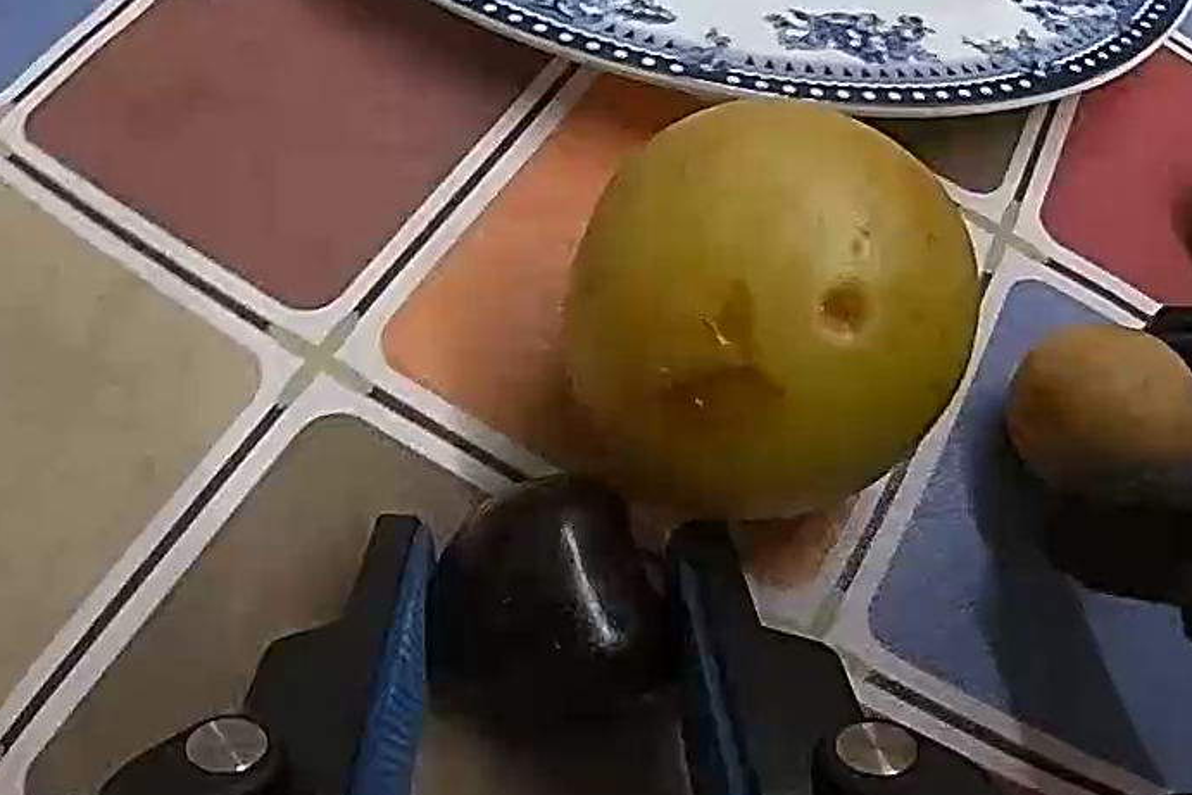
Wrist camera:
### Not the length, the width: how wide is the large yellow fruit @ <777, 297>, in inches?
1.7 in

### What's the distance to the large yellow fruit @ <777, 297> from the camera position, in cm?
9.9 cm

